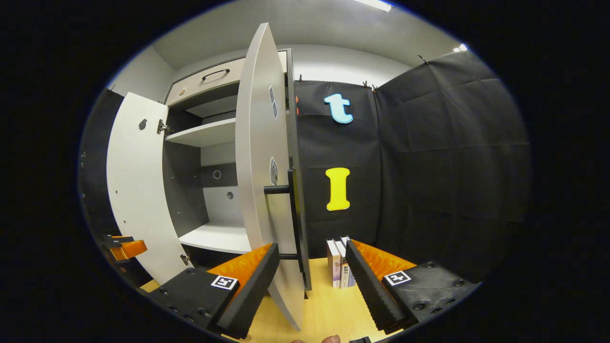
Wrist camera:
- Camera-to-point at (407, 91) range?
- 667 mm
- What's the depth of the point at (375, 274) in this frame?
- 73 mm
- Which one is more in the foreground, the point at (244, 190) or the point at (336, 126)?
- the point at (244, 190)
- how far apart the point at (407, 91) and the point at (340, 189)
- 875 mm
- Please tell me the depth of the point at (371, 226) as seen from the camera.
- 969 mm
- does the point at (340, 189) sit further than 730 mm away from the lens
Answer yes or no.
- yes
- What is the distance between the point at (336, 126) and the point at (244, 190), measured point to point?
- 939 mm
